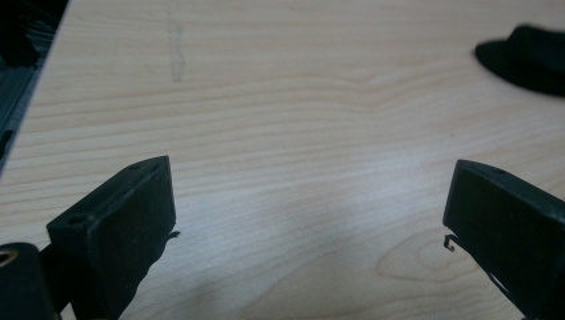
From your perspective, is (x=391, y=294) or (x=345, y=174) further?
(x=345, y=174)

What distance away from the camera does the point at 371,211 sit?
137 millimetres

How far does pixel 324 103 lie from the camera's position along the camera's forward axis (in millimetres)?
183

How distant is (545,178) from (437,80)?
0.296 ft

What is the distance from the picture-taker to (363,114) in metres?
0.179

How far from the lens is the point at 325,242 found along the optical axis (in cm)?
12.6

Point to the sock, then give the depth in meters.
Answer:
[527,56], 0.213 meters

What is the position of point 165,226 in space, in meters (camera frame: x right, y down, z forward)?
(-0.035, 0.019, 0.085)

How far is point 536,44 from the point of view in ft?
0.709

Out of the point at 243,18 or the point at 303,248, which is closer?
the point at 303,248

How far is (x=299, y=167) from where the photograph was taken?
0.492 ft

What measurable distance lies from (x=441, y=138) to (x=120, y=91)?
0.196m

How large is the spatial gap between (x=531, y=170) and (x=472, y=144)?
32mm

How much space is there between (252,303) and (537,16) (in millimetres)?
385

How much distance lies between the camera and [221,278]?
0.372 feet

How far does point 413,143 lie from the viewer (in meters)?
0.167

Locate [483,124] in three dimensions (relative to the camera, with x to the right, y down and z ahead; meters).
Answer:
(0.127, -0.023, 0.182)

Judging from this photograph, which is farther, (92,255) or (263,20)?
(263,20)
